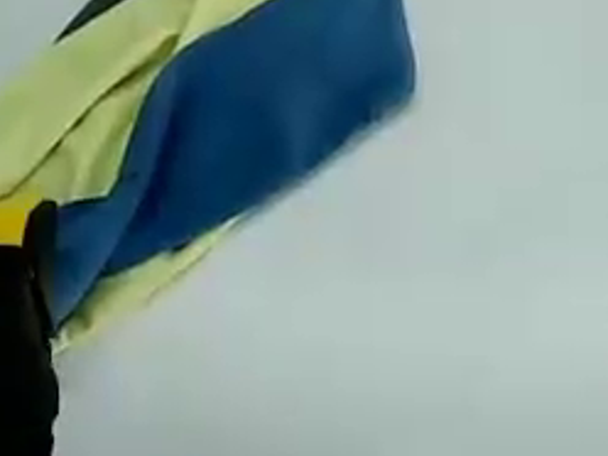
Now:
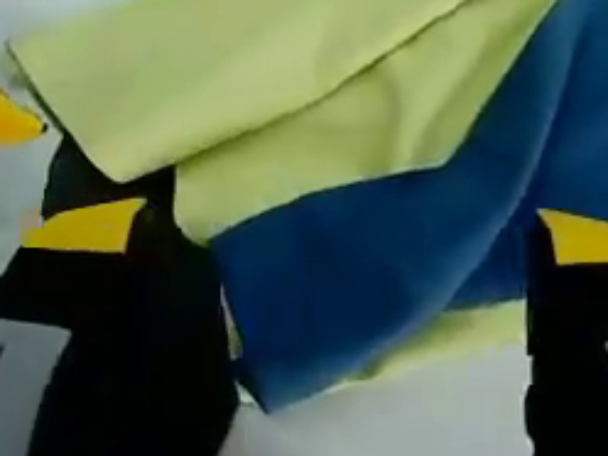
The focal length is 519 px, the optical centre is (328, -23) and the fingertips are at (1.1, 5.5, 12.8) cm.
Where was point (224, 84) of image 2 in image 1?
out of view
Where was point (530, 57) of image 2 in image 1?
[144, 116]
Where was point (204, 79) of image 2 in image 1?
out of view
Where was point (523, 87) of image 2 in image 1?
[142, 134]
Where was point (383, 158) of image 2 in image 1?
[67, 197]
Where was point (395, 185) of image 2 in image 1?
[74, 209]
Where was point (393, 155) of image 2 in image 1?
[73, 194]
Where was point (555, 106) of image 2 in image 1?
[160, 139]
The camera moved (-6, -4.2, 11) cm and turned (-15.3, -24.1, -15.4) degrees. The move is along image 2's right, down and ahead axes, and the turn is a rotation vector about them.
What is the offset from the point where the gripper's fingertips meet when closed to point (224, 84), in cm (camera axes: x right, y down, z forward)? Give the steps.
In image 1: out of view, so can't triangulate
Depth ≈ 18.8 cm
Right of the camera ≈ -3.9 cm
Down from the camera ≈ 4.0 cm
Offset = (right, down, depth) - fingertips = (-3.9, 4.0, 18.8) - (1.1, 5.5, 12.8) = (-5.0, -1.5, 6.0) cm
Between the fingers? no
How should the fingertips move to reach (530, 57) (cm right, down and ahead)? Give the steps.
In image 1: (144, 116)
Lens distortion: too large to triangulate
Depth ≈ 17.0 cm
Right of the camera ≈ 7.1 cm
Down from the camera ≈ 2.8 cm
Offset = (right, down, depth) - fingertips = (7.1, 2.8, 17.0) - (1.1, 5.5, 12.8) = (6.0, -2.7, 4.2) cm
Between the fingers? no
